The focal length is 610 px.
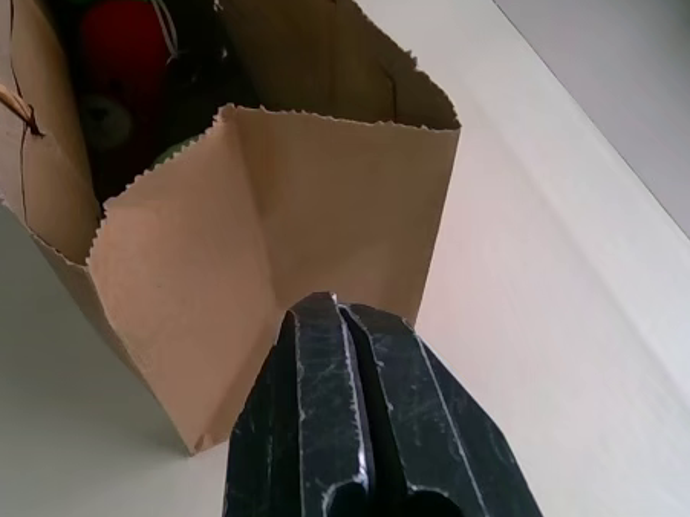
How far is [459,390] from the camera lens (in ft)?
0.23

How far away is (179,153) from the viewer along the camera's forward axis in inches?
4.92

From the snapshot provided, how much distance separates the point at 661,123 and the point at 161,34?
0.850 ft

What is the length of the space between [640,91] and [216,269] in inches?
11.15

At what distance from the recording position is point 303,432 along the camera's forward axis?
6.2cm

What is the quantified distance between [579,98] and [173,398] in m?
0.27

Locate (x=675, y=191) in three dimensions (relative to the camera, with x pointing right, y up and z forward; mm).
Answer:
(162, 33, 310)

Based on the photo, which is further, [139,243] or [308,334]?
[139,243]

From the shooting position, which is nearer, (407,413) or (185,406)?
(407,413)

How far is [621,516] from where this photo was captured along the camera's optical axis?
0.773 feet

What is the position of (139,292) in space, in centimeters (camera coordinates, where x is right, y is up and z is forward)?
(-4.6, -0.8, 13.1)

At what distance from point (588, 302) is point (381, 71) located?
0.18 metres

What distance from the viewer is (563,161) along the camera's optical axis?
1.026 feet

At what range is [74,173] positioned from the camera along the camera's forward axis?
5.65 inches

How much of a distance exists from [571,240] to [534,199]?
0.03 metres

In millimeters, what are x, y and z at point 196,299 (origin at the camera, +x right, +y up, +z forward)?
(-39, -11, 154)

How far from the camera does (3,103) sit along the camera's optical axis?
115 millimetres

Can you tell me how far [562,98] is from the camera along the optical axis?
13.07 inches

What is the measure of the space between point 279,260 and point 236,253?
1.8cm

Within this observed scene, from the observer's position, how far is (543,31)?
1.166ft

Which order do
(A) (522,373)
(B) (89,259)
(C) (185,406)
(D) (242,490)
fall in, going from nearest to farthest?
(D) (242,490) < (B) (89,259) < (C) (185,406) < (A) (522,373)

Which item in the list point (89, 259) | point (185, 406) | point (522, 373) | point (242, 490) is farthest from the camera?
point (522, 373)

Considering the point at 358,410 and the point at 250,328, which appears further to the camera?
the point at 250,328
